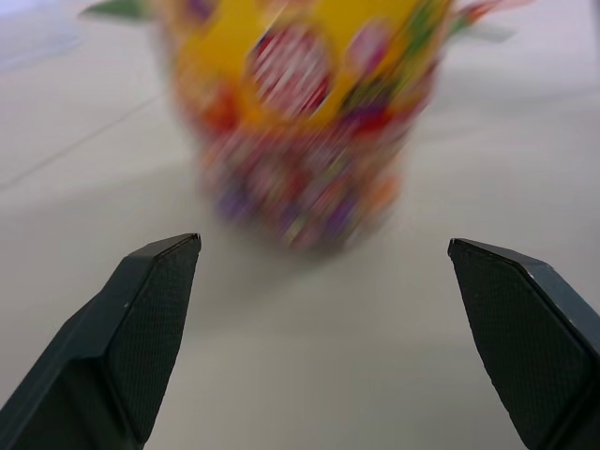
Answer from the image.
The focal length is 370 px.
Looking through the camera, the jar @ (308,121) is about 14.1 centimetres away.
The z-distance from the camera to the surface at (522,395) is 6.9 centimetres.
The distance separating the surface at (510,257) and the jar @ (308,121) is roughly 8.8 centimetres.
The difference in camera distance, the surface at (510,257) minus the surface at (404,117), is -6.9 centimetres.
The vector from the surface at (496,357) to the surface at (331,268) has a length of 11.8 centimetres.
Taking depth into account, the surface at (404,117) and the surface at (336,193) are 4.6 centimetres apart.
